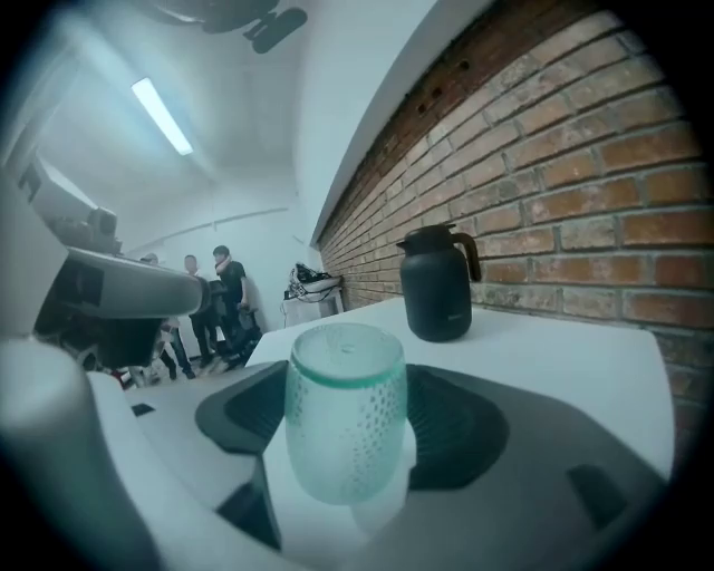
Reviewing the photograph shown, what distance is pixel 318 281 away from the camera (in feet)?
5.06

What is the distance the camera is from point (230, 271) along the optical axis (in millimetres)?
1989

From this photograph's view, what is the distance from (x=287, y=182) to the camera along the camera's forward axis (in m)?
2.38

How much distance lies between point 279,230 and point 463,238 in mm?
2545

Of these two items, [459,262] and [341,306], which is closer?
[459,262]

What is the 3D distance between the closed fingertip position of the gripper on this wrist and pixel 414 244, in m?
0.26

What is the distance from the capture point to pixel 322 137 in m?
0.81

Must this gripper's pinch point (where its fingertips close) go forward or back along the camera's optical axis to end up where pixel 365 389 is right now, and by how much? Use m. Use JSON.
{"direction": "back", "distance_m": 0.037}

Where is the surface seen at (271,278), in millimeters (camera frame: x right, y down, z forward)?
(-1158, -101, 2344)

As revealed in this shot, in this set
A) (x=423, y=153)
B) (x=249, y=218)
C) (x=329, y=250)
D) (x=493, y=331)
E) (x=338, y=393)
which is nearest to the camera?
(x=338, y=393)

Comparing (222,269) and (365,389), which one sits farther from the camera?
(222,269)

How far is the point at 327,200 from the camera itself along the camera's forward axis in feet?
3.52

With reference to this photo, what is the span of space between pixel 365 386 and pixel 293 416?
0.139 ft

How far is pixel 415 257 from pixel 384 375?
0.867ft

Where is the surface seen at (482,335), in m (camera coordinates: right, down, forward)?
(0.250, 0.095, 0.265)

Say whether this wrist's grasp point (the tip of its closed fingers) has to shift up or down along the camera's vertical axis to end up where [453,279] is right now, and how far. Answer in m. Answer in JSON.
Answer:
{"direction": "up", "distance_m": 0.063}

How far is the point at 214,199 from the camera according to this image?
203.0cm

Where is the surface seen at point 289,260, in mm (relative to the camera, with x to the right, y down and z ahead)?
(-911, -369, 2423)

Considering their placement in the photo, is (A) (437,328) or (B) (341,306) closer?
(A) (437,328)

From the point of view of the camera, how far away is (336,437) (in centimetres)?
6.6

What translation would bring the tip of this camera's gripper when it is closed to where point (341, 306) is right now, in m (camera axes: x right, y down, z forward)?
(-0.081, 0.162, 1.597)

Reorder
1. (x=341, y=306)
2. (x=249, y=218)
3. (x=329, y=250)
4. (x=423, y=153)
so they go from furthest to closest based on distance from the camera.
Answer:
(x=249, y=218) → (x=329, y=250) → (x=341, y=306) → (x=423, y=153)

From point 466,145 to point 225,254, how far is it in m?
2.73

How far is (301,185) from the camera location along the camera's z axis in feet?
6.12

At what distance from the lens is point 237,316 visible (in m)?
1.70

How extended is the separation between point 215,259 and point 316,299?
1.73 metres

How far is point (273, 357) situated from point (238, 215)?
8.656 feet
